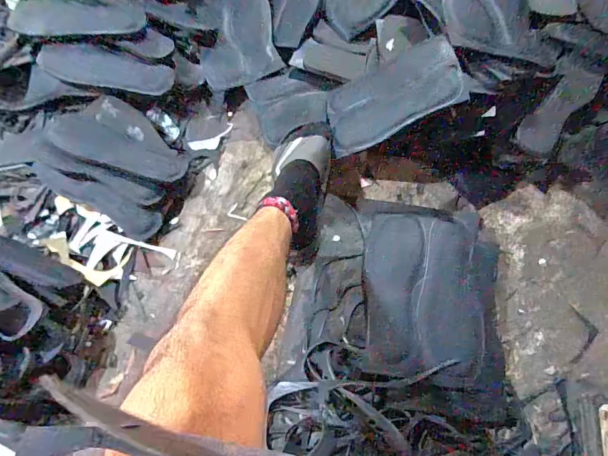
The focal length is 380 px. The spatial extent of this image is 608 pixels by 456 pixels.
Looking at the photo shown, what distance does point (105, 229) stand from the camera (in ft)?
2.377

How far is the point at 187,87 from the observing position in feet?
2.581

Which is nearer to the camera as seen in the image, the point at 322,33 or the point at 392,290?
the point at 392,290

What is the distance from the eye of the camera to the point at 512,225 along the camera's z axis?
0.635m

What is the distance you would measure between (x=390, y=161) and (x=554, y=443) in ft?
1.607

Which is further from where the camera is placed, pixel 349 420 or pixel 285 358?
pixel 285 358

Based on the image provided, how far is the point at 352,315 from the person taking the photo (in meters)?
0.576

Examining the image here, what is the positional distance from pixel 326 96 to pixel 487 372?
0.551 metres

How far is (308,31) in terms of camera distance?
2.557ft

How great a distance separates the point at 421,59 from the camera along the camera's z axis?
2.126 ft

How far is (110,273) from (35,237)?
0.561 ft

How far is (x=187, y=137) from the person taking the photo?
0.774 metres

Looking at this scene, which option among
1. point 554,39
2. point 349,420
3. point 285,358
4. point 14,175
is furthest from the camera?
point 14,175

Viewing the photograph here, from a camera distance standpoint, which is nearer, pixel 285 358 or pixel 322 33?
pixel 285 358

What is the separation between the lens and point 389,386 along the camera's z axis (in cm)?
51.0

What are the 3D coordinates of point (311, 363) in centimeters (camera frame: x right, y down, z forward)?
(1.2, 19.8, 54.8)

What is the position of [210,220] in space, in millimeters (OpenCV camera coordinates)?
(-163, -13, 682)

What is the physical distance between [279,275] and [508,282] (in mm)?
401

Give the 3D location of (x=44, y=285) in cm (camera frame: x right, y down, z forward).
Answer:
(-42.0, 9.4, 65.1)

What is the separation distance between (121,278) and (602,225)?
835 mm

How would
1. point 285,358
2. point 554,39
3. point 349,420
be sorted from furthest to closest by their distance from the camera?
point 554,39 → point 285,358 → point 349,420

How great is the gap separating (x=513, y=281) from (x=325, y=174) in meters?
0.362

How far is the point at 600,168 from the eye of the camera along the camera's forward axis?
61.1 centimetres
